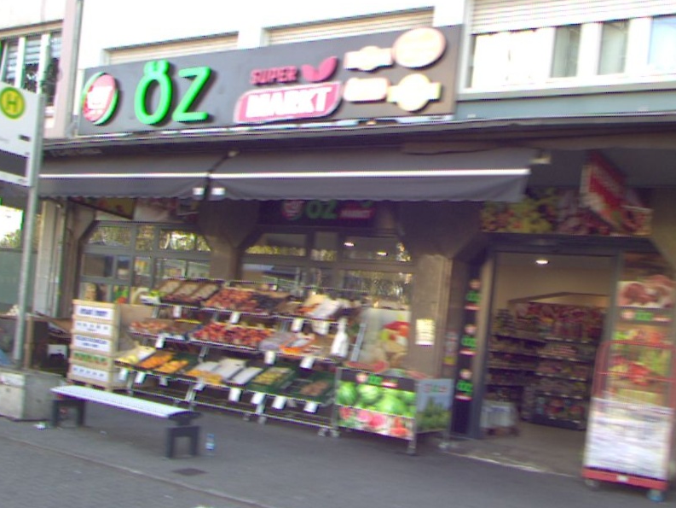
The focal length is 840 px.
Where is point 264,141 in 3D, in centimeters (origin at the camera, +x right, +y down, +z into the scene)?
(-81, -119, 967)

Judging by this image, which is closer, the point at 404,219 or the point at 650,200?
the point at 650,200

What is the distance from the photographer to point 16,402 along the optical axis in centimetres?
957

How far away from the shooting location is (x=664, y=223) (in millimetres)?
9095

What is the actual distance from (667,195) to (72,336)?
9.71 meters

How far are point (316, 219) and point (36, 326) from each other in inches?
192

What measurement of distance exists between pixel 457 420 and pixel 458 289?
1.65 metres

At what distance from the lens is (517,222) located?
1015 centimetres

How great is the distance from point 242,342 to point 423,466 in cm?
331

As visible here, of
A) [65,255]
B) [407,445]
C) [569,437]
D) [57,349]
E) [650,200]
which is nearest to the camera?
[650,200]

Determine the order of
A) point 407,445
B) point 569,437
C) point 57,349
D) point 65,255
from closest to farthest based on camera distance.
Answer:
point 407,445 → point 569,437 → point 57,349 → point 65,255

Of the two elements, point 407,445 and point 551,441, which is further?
point 551,441

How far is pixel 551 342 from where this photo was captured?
14.5 m

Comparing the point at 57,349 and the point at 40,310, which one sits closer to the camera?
the point at 57,349

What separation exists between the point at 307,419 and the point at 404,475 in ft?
10.8

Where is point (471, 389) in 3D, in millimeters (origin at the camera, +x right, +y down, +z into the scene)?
(1741, 1688, 10714)

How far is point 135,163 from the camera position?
1120 centimetres

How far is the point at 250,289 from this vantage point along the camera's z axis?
13.0 meters

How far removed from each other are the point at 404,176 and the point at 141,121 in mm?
4365

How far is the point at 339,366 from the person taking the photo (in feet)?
37.1

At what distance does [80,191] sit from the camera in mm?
11438

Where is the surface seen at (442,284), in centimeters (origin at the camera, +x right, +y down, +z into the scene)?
(133, 37, 1063)

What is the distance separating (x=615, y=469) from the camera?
27.7 feet
